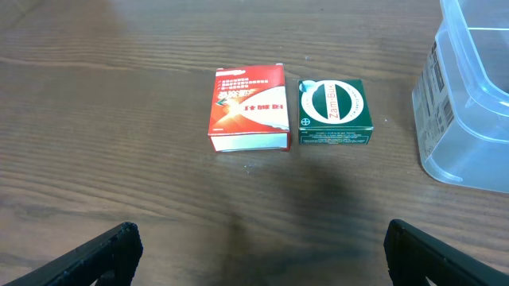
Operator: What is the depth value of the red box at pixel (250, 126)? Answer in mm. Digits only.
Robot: 226
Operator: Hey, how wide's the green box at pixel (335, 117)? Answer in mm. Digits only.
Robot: 60
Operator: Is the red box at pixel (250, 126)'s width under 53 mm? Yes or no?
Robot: no
